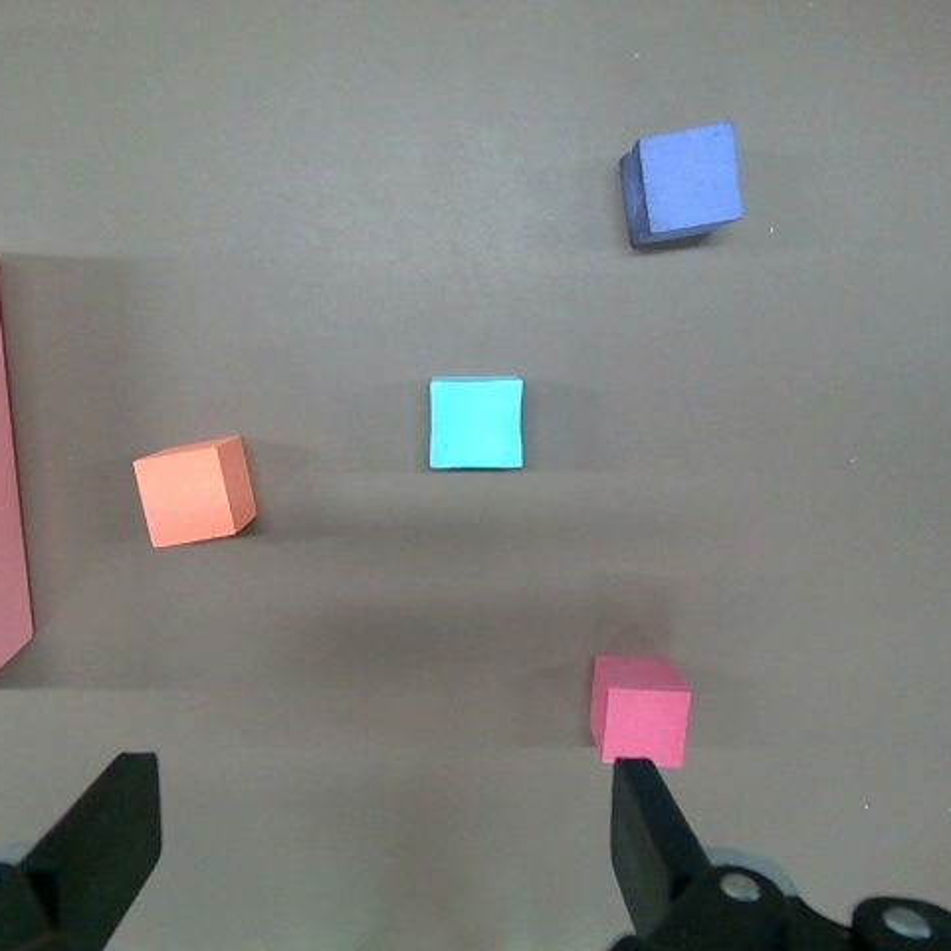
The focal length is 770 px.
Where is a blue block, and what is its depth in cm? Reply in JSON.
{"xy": [680, 179], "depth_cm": 47.6}
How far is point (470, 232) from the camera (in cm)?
54.3
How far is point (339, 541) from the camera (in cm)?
58.6
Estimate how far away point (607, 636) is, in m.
0.595
